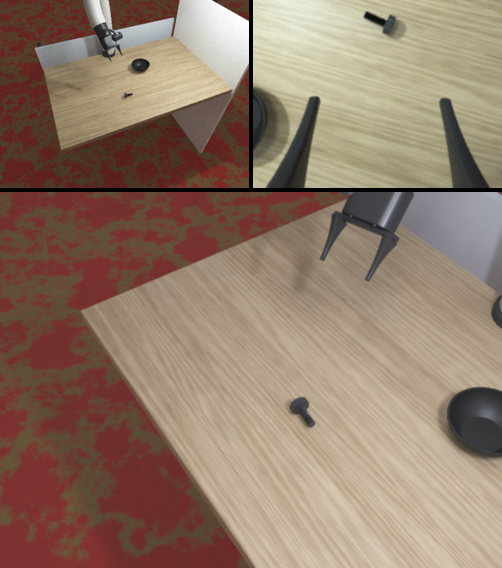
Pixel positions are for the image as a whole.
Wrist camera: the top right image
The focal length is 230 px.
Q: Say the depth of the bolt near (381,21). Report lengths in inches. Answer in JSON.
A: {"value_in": 12.4}
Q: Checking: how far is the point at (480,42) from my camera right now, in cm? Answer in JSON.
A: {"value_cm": 32.7}
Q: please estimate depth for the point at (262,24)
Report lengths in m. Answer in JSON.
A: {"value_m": 0.342}
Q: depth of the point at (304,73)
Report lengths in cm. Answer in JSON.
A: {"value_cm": 35.0}
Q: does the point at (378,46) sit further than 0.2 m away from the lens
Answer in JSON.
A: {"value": true}
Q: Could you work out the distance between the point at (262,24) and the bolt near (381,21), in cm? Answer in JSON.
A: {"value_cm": 18.6}
